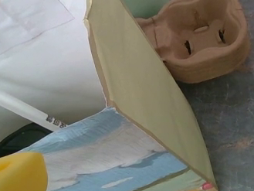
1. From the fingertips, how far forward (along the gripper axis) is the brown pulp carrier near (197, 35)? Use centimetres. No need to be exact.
About 30 cm.
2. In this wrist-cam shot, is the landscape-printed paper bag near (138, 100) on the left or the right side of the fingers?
Left.
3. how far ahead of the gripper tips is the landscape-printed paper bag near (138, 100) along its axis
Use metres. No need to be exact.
About 0.07 m.
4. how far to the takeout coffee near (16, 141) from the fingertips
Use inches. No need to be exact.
About 10 in.
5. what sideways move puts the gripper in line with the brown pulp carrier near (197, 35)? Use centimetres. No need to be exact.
3 cm right.
